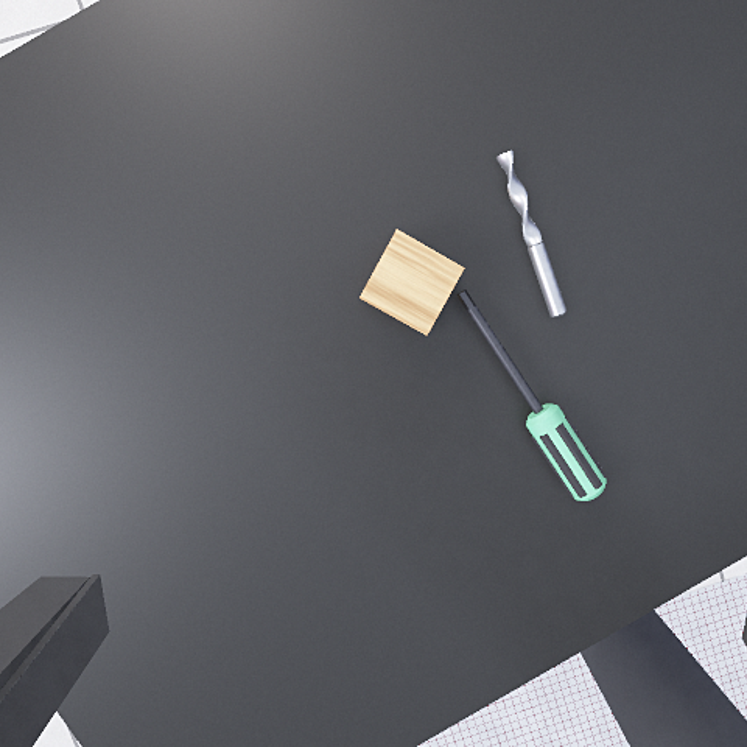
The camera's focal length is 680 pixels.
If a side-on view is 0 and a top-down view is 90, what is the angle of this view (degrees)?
83
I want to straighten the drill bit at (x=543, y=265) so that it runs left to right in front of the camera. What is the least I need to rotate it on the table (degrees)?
69
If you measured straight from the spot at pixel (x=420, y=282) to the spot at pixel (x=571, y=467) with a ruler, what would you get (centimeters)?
12.9
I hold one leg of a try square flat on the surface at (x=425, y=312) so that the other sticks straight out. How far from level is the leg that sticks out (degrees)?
90
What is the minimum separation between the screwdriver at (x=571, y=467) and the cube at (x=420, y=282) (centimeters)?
0.5
